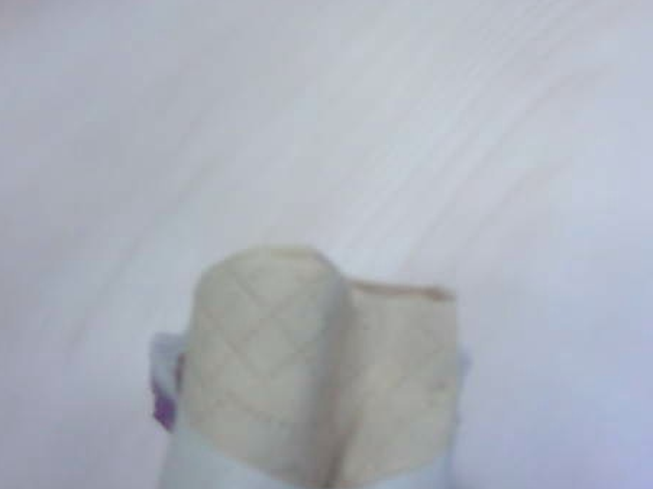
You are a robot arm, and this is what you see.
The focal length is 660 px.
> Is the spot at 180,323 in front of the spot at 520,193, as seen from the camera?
Yep.
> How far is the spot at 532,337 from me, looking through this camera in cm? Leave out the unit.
14.6
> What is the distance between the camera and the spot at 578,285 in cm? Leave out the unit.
15.5
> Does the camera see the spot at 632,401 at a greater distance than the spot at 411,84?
Nope.
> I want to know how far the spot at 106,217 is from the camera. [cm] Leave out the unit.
16.4
